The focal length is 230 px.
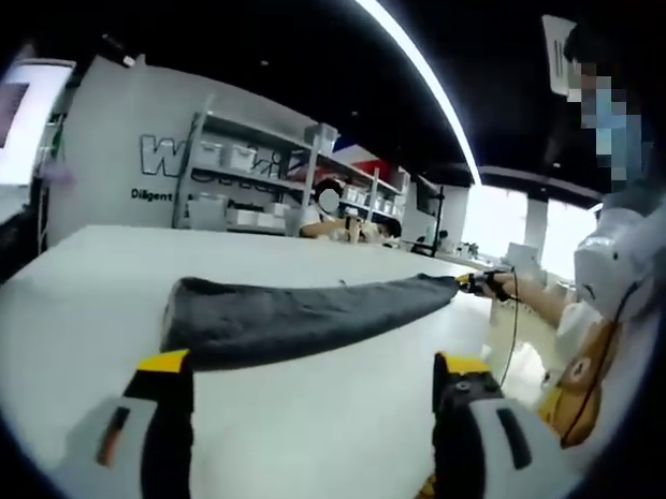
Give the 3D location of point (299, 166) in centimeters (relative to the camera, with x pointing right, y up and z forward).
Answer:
(-52.7, 130.7, 338.8)

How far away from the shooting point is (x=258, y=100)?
8.514 ft

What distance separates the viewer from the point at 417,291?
20.11 inches

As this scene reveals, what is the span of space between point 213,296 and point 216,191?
268.6 cm

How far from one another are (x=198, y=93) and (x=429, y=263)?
306.6 cm

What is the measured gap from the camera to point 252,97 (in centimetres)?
251.1

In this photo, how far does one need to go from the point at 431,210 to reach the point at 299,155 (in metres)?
2.12

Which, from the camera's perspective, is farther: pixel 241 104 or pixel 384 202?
pixel 384 202

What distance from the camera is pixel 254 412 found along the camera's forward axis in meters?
0.13

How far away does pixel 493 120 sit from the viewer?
2548 millimetres

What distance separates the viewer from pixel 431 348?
0.930ft

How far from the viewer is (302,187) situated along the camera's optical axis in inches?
108.59

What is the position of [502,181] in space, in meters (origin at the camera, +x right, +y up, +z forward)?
(4.535, 1.813, 4.602)

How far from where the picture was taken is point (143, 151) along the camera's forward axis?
1.64 metres

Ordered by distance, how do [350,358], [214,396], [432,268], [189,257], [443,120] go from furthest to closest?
[443,120], [432,268], [189,257], [350,358], [214,396]

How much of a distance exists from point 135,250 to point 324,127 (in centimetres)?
303.3

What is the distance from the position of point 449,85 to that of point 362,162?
2844 millimetres

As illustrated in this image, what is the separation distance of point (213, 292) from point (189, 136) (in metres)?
2.66

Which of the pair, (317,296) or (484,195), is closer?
(317,296)

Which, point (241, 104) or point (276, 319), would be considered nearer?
point (276, 319)

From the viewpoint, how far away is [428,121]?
327.9 cm

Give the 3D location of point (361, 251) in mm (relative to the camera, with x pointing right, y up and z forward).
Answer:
(170, -13, 1353)

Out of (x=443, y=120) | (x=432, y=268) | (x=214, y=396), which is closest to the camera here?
(x=214, y=396)
